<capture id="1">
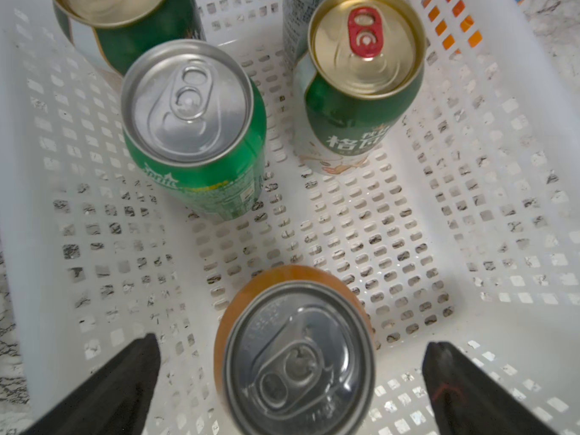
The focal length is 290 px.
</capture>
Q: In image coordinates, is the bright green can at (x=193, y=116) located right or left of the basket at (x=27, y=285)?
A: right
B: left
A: A: right
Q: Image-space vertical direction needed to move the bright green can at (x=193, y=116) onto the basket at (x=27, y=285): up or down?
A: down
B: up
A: A: down
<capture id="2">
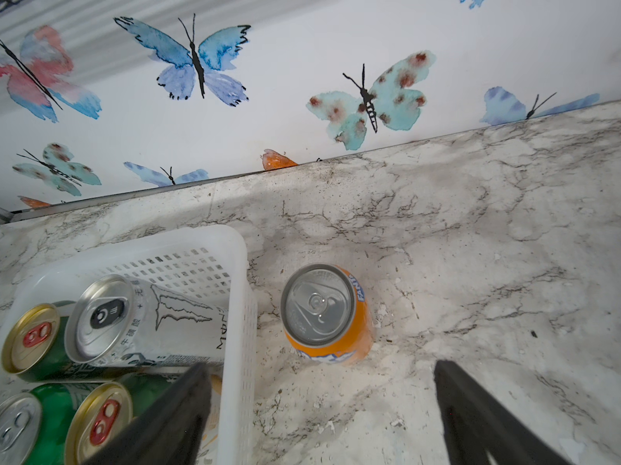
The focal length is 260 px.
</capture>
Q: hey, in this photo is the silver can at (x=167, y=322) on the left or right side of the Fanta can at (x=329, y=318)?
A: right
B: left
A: B: left
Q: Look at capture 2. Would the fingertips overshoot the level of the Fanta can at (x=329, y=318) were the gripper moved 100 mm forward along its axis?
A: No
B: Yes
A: B: Yes
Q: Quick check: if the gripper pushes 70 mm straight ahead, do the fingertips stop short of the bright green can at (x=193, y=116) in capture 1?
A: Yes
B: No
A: B: No
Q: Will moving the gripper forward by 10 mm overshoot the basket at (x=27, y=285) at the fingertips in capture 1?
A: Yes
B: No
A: B: No
